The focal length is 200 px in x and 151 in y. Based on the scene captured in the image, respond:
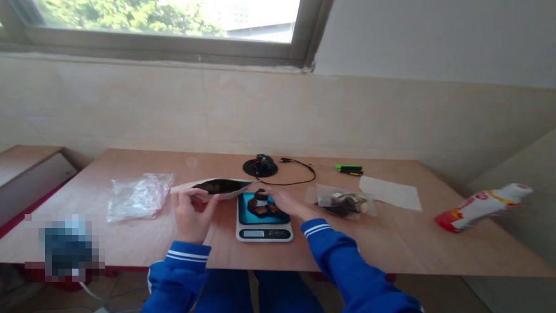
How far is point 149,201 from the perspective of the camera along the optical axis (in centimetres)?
48.2

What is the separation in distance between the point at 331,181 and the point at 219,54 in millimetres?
589

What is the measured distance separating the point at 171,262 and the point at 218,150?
0.545 metres

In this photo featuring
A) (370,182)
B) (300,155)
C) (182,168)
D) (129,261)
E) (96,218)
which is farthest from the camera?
(300,155)

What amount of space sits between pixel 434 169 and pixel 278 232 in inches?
30.03

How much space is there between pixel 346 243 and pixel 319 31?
0.635m

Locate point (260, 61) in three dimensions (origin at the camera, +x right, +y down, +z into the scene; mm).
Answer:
(-52, -337, 575)

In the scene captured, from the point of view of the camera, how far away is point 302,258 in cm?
42.7

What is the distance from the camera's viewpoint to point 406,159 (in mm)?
857

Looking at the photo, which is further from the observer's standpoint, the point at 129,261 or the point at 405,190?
the point at 405,190

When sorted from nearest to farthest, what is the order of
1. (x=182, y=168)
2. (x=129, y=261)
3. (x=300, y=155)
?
1. (x=129, y=261)
2. (x=182, y=168)
3. (x=300, y=155)

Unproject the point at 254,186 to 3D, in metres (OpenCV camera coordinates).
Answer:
(-0.073, 0.121, 0.597)

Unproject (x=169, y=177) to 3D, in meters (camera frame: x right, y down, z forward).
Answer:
(-0.347, 0.088, 0.596)

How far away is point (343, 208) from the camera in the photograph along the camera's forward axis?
52.9cm

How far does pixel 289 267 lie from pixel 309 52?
69.1 centimetres

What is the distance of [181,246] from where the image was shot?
11.66 inches

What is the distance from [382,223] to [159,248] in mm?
563

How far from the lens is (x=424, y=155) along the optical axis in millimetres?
853

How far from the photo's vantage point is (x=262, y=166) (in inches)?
27.42

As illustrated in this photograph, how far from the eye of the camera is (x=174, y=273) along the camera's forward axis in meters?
0.244

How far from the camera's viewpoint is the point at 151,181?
0.546m

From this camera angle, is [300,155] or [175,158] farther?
[300,155]

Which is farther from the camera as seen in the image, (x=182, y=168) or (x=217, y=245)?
(x=182, y=168)
